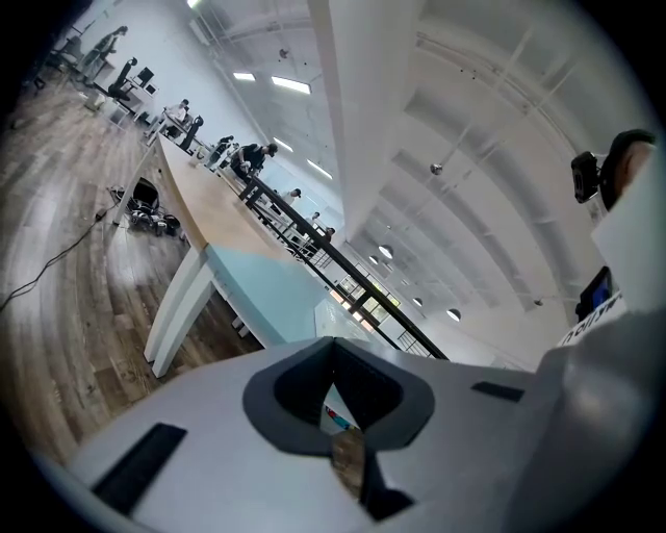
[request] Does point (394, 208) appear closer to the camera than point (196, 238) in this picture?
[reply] no
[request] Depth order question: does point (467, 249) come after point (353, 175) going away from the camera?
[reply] yes
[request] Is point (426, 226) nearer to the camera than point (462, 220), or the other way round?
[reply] point (462, 220)
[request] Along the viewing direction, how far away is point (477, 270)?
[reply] 3.24 m
